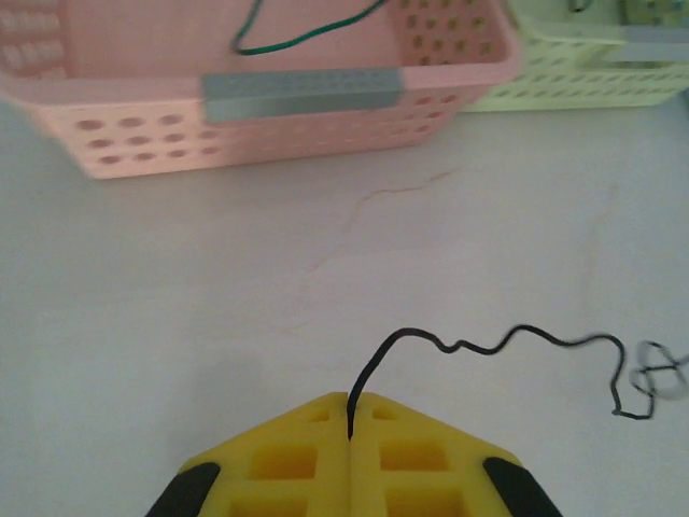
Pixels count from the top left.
### How far does the small knot at column 657, row 372 lie from the point of view of this shot? Round it.
Along the camera's viewing axis, the small knot at column 657, row 372 is 27 cm out.

### How far does point column 72, row 41 lie from the point of view of this shot? Round it.
Along the camera's viewing axis, point column 72, row 41 is 22 cm out.

### How far does point column 311, row 215 lie from the point of view of this shot? Round it.
Along the camera's viewing axis, point column 311, row 215 is 23 cm out.

### How far does point column 124, row 221 lie from the point of view of this shot? Round it.
Along the camera's viewing axis, point column 124, row 221 is 21 cm out.

